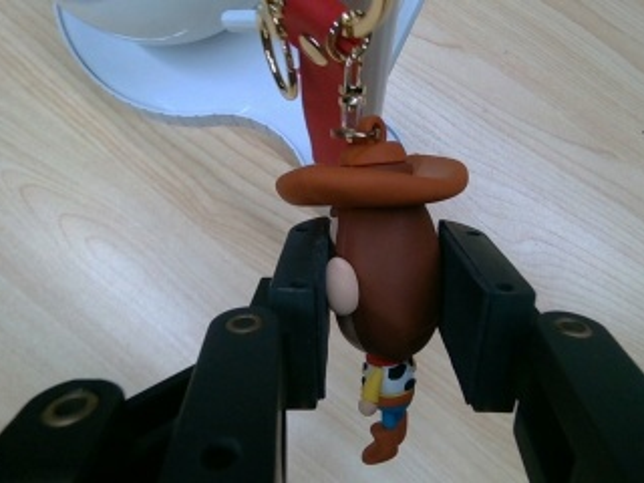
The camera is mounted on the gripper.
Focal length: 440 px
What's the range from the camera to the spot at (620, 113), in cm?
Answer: I'd say 25.2 centimeters.
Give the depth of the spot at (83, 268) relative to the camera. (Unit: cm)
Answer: Roughly 25.9 centimeters.
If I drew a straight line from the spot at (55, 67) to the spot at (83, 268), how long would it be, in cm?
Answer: Around 12.4 centimeters, point to point.
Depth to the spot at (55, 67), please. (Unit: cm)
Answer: The camera is 27.3 centimeters from the spot at (55, 67).
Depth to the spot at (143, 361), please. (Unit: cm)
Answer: It's 25.2 centimeters away.
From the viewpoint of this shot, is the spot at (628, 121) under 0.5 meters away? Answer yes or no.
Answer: Yes.
